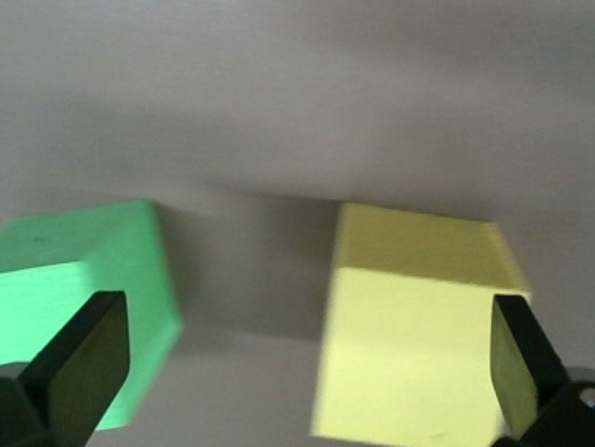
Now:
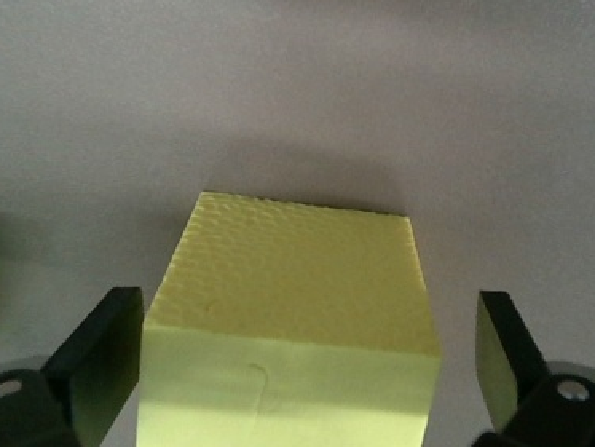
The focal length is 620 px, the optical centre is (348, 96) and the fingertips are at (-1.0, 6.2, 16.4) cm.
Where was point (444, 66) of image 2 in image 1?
[513, 113]
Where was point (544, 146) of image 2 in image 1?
[589, 171]
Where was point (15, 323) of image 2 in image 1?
[207, 298]
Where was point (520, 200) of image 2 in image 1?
[575, 211]
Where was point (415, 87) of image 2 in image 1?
[494, 127]
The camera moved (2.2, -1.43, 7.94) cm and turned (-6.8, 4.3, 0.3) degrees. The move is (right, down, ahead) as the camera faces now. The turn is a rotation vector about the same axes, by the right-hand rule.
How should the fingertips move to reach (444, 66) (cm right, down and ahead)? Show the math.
In image 1: (513, 113)
Lens distortion: small
Without the rotation = (513, 113) rotated by (6.8, -4.3, -0.3) degrees = (464, 39)
Parallax in y = 39 - 66 = -27 px
Pixels from centre = 39 - 96 = -57 px
Depth = (focal length * move down - pixels from centre * move ahead) / parallax = (620 * (-1.43) - (-57) * 7.94) / (-27) = (-886.6 - (-452.58)) / (-27) = -434.02 / (-27) = 16.1 cm
Right of the camera = (x - centre x) * depth / focal length = (444 - 348) * 16.1 / 620 = 2.5 cm
Down from the camera = (y - centre y) * depth / focal length = (66 - 96) * 16.1 / 620 = -0.8 cm
From the fingertips = (right, down, depth) - fingertips = (2.5, -0.8, 16.1) - (-1.0, 6.2, 16.4) = (3.5, -7.0, -0.3) cm
Between the fingers? no
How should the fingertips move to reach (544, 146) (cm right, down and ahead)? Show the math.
In image 1: (589, 171)
Lens distortion: small
Without the rotation = (589, 171) rotated by (6.8, -4.3, -0.3) degrees = (536, 95)
Parallax in y = 95 - 146 = -51 px
Pixels from centre = 95 - 96 = -1 px
Depth = (focal length * move down - pixels from centre * move ahead) / parallax = (620 * (-1.43) - (-1) * 7.94) / (-51) = (-886.6 - (-7.94)) / (-51) = -878.66 / (-51) = 17.2 cm
Right of the camera = (x - centre x) * depth / focal length = (544 - 348) * 17.2 / 620 = 5.4 cm
Down from the camera = (y - centre y) * depth / focal length = (146 - 96) * 17.2 / 620 = 1.4 cm
From the fingertips = (right, down, depth) - fingertips = (5.4, 1.4, 17.2) - (-1.0, 6.2, 16.4) = (6.4, -4.8, 0.8) cm
Between the fingers? no
